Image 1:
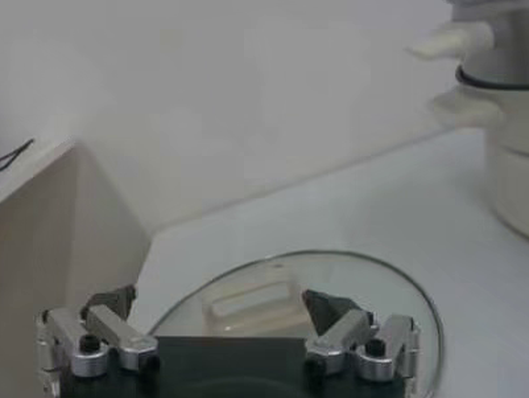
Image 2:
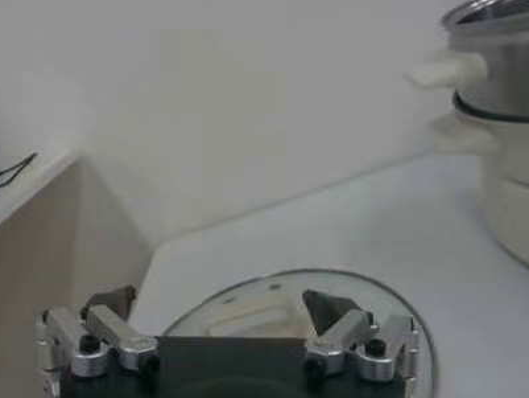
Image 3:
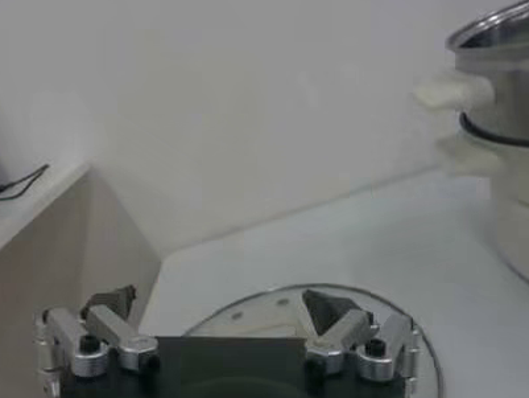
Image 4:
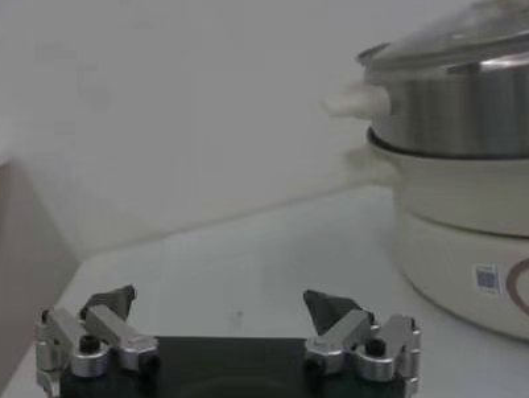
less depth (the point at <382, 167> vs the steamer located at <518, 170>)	The steamer located at <518, 170>.
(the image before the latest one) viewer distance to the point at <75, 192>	69 centimeters.
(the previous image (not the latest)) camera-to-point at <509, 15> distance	44 centimeters.
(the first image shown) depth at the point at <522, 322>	34 centimeters.
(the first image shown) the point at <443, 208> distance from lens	50 centimeters.
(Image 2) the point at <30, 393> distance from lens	83 centimeters.
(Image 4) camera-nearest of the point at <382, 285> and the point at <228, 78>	The point at <382, 285>.
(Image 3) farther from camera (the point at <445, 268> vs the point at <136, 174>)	The point at <136, 174>.
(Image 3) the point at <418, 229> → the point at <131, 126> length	43 centimeters.
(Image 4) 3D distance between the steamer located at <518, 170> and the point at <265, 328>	25 centimeters.
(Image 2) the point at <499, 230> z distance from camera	42 centimeters.
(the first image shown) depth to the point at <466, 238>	44 centimeters.
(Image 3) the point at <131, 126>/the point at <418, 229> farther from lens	The point at <131, 126>.
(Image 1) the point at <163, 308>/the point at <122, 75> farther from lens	The point at <122, 75>.
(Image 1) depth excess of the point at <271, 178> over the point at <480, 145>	10 centimeters.
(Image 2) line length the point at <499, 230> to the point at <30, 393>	87 centimeters.
